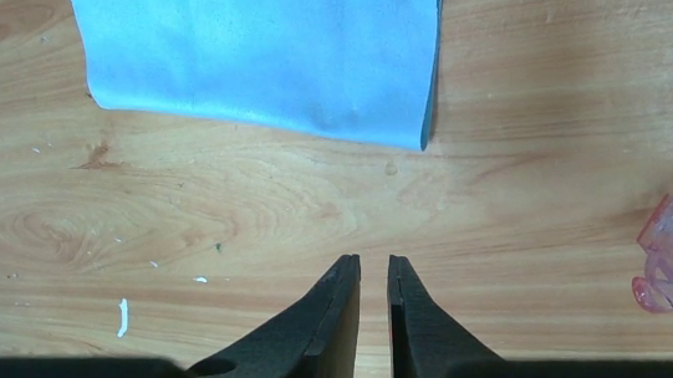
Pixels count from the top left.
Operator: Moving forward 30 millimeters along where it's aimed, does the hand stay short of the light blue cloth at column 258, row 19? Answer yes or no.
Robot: Yes.
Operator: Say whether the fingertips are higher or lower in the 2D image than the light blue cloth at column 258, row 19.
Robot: Lower.
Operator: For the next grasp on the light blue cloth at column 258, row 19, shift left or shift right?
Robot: Left.
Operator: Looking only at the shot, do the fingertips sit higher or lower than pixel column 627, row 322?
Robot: Higher.
